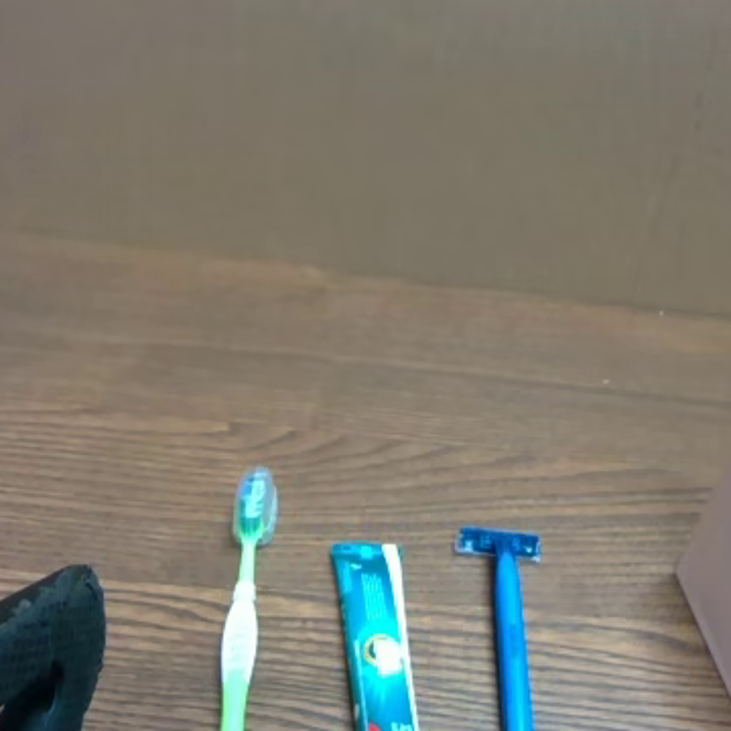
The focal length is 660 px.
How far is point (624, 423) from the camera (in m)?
0.456
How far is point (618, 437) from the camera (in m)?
0.440
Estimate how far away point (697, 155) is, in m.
0.560
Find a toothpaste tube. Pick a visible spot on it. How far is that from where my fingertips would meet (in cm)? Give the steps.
Where the fingertips would meet: pixel (426, 600), depth ≈ 9.5 cm
Toothpaste tube: pixel (370, 569), depth ≈ 30.1 cm
Forward = object depth - fingertip depth = 30.1 - 9.5 = 20.6 cm
Right of the fingertips ≈ -2.8 cm
Down from the fingertips ≈ 5.8 cm
Straight-line distance = sqrt(forward^2 + right^2 + down^2) = sqrt(20.6^2 + (-2.8)^2 + 5.8^2) = 21.6 cm
